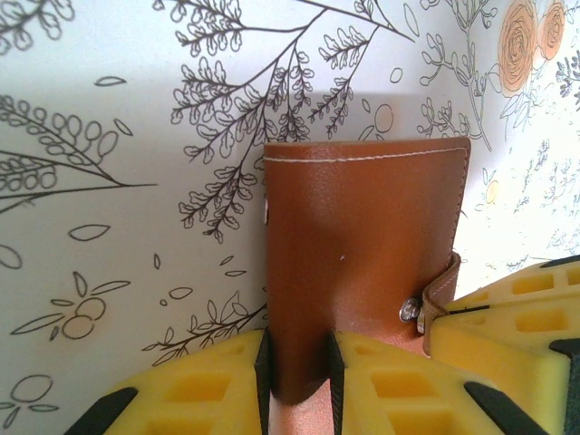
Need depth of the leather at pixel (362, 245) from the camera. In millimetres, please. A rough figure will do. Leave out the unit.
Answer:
87
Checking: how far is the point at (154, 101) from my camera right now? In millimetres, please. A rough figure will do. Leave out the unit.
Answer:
67
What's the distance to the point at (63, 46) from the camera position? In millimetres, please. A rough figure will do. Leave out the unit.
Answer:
57
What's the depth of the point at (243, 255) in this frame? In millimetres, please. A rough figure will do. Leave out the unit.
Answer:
88
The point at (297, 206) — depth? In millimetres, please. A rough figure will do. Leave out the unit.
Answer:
75
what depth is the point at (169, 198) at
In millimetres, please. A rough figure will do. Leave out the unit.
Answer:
73
